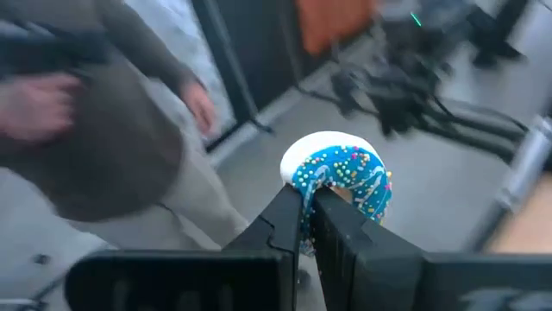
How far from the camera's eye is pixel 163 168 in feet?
2.120

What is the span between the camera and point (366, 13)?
256.0 centimetres

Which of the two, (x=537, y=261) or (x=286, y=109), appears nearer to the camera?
(x=537, y=261)

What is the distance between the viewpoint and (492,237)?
0.444 meters

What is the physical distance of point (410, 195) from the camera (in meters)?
1.490

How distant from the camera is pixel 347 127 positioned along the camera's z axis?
2065 mm

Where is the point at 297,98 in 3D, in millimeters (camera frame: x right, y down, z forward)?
(198, -515, 2543)

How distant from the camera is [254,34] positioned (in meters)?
2.051

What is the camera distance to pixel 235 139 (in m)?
2.233

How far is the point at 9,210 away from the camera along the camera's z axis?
168.0 centimetres

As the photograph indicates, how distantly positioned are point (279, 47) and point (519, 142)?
6.451 ft

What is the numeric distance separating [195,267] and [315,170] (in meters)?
0.069

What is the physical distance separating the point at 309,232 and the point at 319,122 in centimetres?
215.1

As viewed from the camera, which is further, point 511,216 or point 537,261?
point 511,216

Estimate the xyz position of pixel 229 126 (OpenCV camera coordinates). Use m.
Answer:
(-0.361, -0.217, 2.163)

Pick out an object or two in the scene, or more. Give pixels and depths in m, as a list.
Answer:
- blue-iced donut [345, 180]: 0.102 m

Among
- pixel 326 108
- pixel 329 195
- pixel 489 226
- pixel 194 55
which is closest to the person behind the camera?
pixel 329 195

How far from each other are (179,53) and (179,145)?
1269 mm
